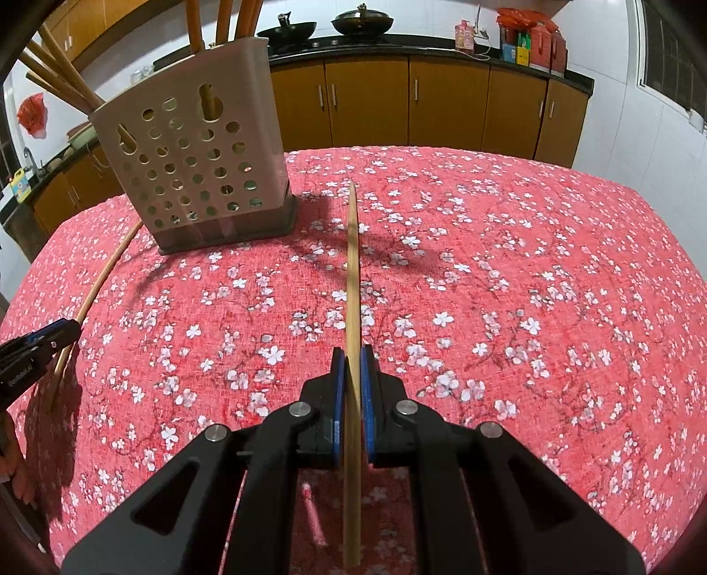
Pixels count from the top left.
Checking point x=265, y=78 against point x=426, y=429, the farther from the camera turns out to be point x=265, y=78.
Between point x=446, y=175 and point x=439, y=239, the one more in the foreground is point x=439, y=239.
Looking through the camera, point x=153, y=330 is about 14.6 cm away.
The camera sees point x=489, y=304 at a depth of 14.6 cm.
The vector from point x=265, y=78 to point x=520, y=402 has a length of 23.5 cm.
